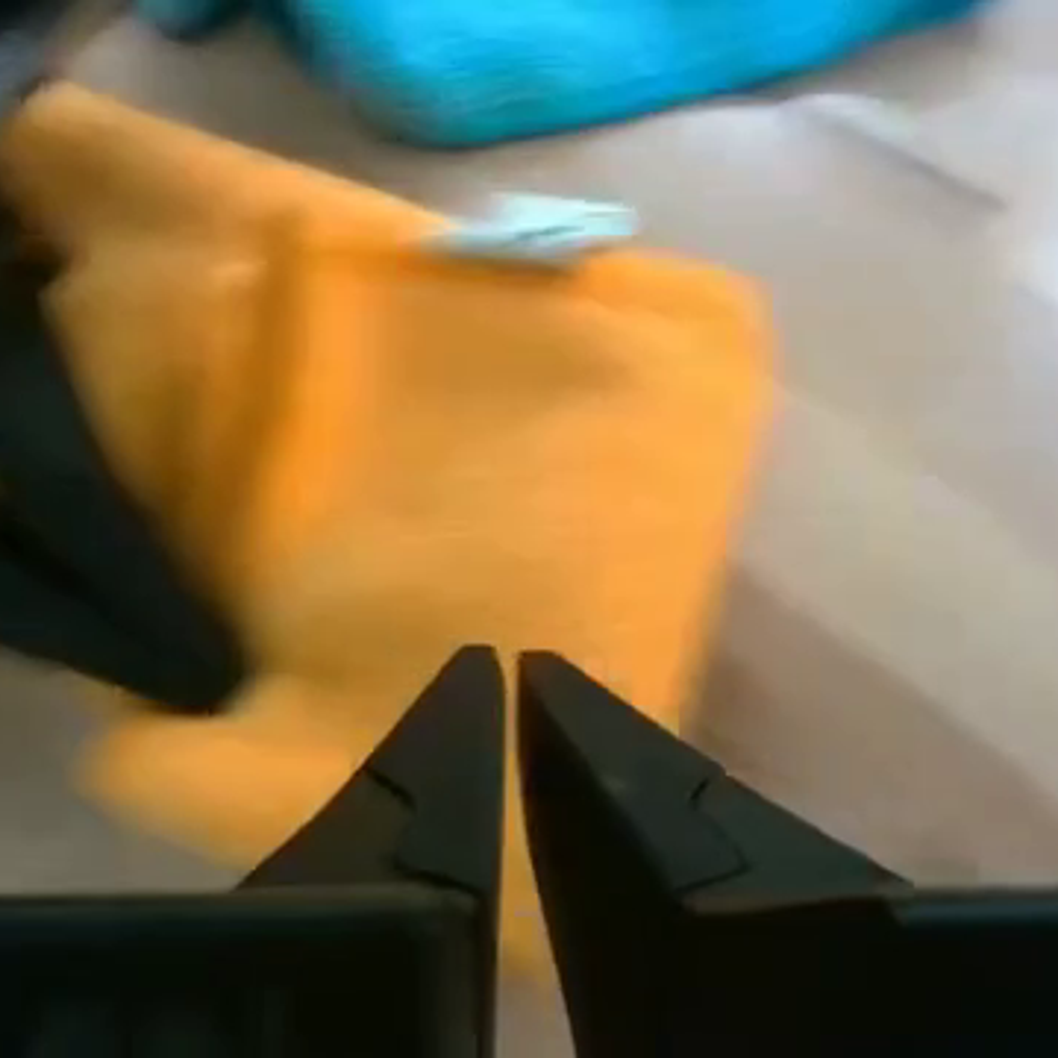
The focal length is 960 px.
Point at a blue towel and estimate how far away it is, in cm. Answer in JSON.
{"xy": [465, 72], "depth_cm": 19.1}
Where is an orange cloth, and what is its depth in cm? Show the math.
Pixel: (427, 439)
Endpoints: (218, 854), (403, 204)
Size in pixels = √((403 − 218)² + (854 − 204)²) = 676 px
Actual size ≈ 10.4 cm
Distance = focal length × actual size / size in pixels = 960 × 10.4 / 676 = 14.8 cm
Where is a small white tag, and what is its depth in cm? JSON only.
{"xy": [545, 230], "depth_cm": 14.8}
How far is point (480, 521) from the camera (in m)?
0.141
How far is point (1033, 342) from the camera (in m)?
0.164
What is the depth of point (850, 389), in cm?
16.5
